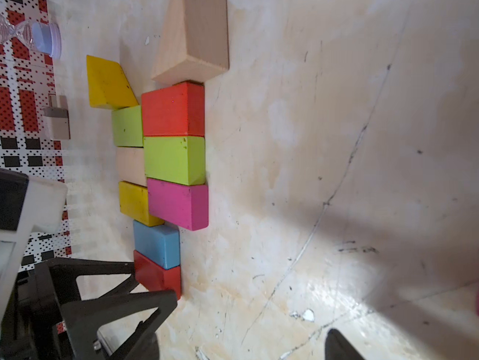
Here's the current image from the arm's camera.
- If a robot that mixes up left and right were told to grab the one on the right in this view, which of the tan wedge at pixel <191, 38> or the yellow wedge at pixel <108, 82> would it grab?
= the yellow wedge
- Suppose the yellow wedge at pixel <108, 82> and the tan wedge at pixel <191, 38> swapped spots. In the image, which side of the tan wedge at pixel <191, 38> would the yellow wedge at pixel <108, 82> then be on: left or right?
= right
